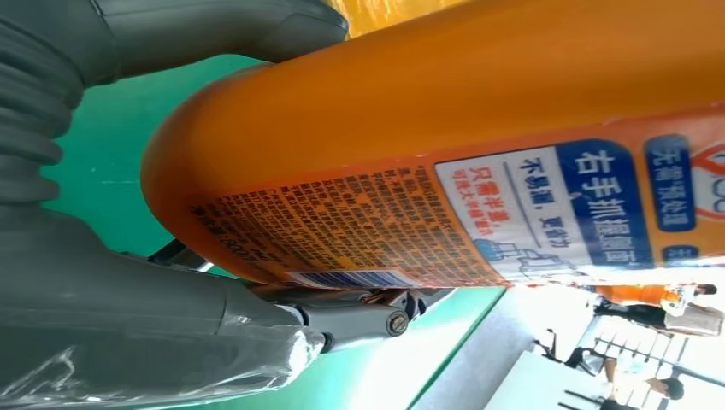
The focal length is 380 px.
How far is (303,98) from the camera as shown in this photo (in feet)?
0.287

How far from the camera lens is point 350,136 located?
0.276ft

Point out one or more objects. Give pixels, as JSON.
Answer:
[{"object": "back label", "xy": [480, 213]}]

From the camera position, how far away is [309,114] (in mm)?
87

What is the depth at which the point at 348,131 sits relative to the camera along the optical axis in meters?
0.084
